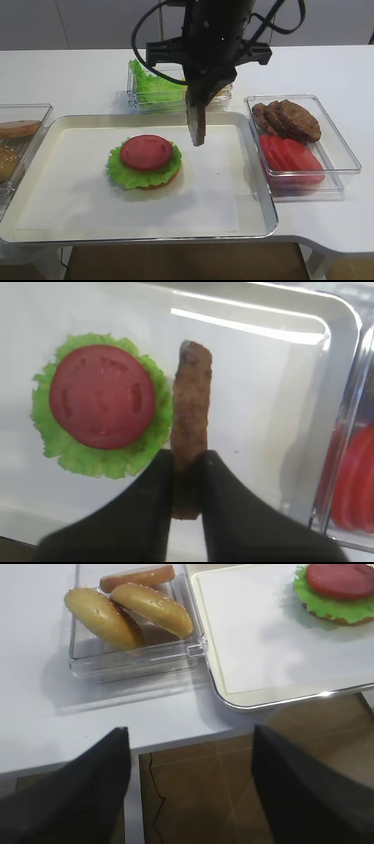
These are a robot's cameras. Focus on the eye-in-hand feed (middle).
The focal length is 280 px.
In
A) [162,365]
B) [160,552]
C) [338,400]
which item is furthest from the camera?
[162,365]

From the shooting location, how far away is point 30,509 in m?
0.277

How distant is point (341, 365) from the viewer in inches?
8.93

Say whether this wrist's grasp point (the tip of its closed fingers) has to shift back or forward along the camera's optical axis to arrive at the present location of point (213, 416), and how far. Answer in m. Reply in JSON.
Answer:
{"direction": "forward", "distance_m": 0.130}

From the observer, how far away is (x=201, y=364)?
0.119m

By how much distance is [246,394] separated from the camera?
248 mm

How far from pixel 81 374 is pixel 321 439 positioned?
0.201m

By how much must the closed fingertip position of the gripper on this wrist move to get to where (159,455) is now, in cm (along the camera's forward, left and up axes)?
(-1.3, 1.1, 0.9)

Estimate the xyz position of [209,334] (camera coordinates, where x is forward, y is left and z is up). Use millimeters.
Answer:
(245, -18, 68)

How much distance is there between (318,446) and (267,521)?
0.191m

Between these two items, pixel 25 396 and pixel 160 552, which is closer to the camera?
pixel 160 552

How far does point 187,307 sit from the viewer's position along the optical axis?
244 millimetres

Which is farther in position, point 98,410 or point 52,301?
point 52,301

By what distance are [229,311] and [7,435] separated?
0.767 ft

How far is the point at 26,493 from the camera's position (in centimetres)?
27.6

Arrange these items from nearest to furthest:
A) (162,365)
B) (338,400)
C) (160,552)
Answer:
(160,552) < (338,400) < (162,365)

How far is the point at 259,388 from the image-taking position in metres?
0.246

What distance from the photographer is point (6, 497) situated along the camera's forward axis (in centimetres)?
27.8

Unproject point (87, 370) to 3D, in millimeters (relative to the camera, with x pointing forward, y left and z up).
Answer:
(232, 82, 35)

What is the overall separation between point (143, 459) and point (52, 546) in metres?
0.189

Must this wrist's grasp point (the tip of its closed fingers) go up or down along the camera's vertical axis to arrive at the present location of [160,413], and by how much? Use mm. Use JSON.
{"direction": "up", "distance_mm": 25}

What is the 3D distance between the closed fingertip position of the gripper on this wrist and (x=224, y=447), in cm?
13.6

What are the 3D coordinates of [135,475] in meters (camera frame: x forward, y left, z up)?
(0.260, 0.048, -0.057)

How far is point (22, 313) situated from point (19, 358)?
0.040m

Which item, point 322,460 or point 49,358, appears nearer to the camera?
point 322,460

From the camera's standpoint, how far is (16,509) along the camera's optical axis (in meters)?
0.277

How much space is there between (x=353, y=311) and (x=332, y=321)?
1.6 centimetres
